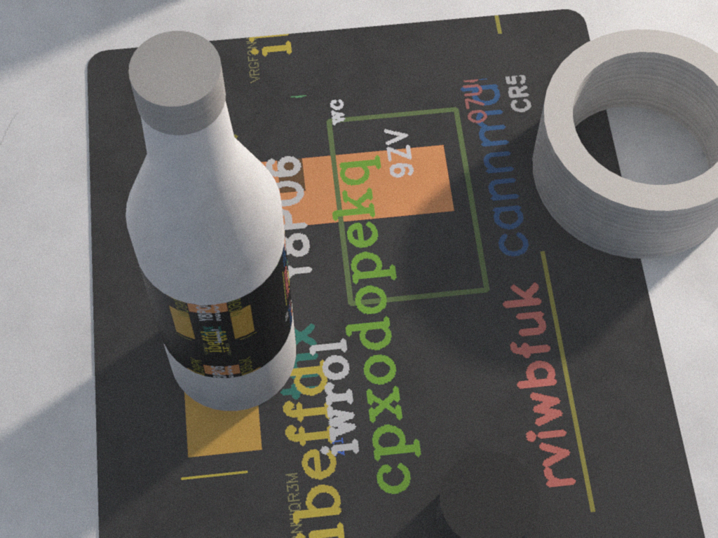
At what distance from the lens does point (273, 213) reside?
518mm

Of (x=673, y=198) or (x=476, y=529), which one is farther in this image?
(x=673, y=198)

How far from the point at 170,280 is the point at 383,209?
188mm

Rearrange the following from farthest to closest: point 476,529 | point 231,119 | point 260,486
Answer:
point 231,119 → point 260,486 → point 476,529

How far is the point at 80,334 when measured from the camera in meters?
0.654

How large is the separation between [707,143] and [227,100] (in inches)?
9.76

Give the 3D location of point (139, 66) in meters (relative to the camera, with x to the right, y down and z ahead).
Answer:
(-0.071, -0.066, 0.443)

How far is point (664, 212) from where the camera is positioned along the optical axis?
2.068ft

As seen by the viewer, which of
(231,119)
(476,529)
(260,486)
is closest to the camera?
(476,529)

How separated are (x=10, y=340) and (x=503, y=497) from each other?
24.6 cm

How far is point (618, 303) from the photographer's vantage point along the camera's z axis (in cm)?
66.0

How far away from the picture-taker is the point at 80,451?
24.68 inches

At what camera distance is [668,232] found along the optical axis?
64.8cm

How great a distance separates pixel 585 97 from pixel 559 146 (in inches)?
2.11

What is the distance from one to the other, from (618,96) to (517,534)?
0.245 metres

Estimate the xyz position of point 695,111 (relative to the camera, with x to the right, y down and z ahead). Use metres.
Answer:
(0.170, -0.080, 0.689)

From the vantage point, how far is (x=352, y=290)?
66.3 centimetres

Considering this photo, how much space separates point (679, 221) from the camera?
639 millimetres

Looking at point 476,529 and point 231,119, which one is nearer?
point 476,529

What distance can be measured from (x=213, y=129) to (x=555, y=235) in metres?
0.266

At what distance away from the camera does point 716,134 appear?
67.7 centimetres

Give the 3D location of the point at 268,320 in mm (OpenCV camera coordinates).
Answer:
(-38, 22, 569)
